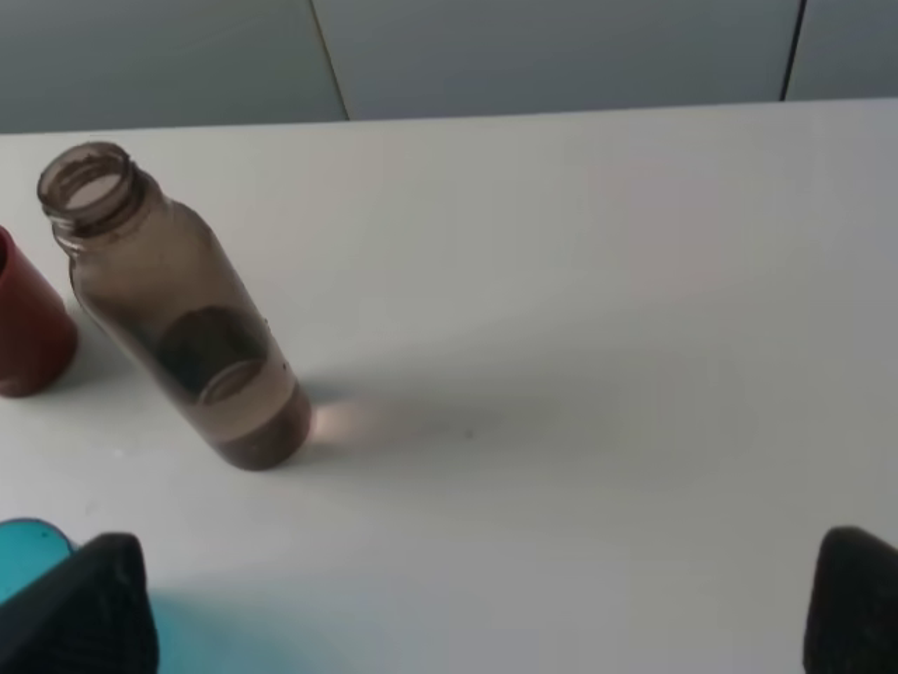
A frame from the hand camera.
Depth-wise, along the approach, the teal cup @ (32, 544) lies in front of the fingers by 0.248 m.
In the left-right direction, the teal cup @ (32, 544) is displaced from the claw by 0.194 m left.
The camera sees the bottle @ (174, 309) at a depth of 0.382 m.
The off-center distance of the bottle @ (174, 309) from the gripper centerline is 0.118 m left.
